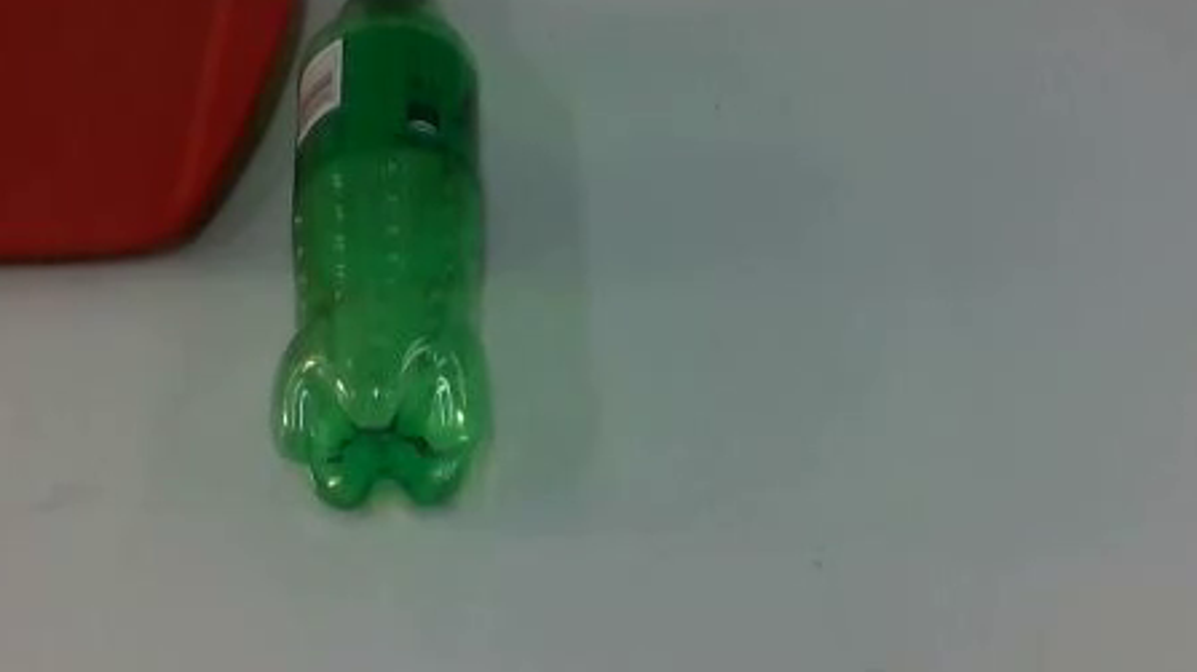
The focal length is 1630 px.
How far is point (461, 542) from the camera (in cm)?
47.3
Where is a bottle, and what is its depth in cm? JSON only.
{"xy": [381, 378], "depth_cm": 45.0}
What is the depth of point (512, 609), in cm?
45.7
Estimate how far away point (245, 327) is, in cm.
52.8
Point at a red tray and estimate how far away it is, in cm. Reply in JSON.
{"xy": [12, 28], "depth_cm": 62.4}
